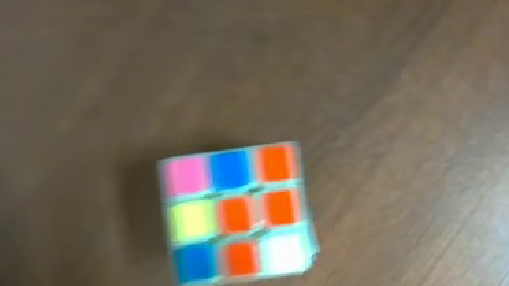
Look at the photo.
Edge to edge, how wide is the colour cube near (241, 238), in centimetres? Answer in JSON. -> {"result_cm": 5.9}
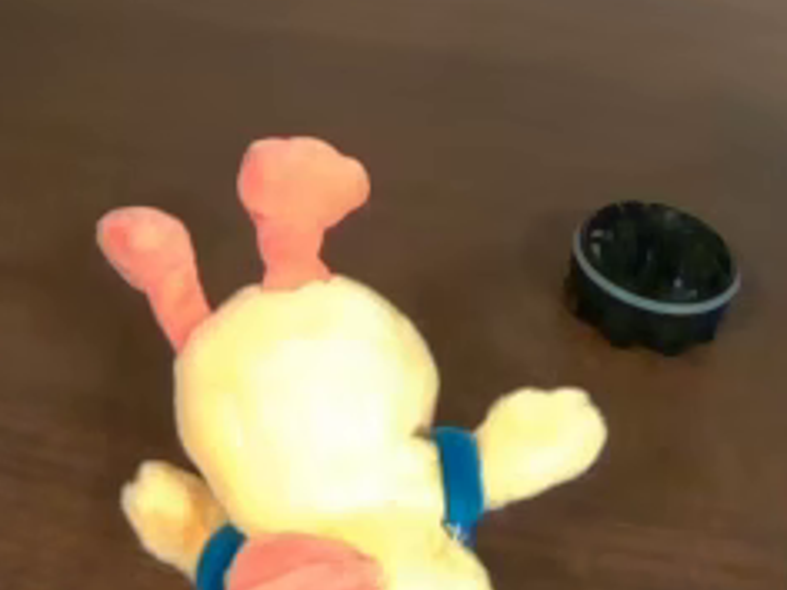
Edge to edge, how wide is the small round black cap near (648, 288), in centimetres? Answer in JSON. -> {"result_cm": 5.1}
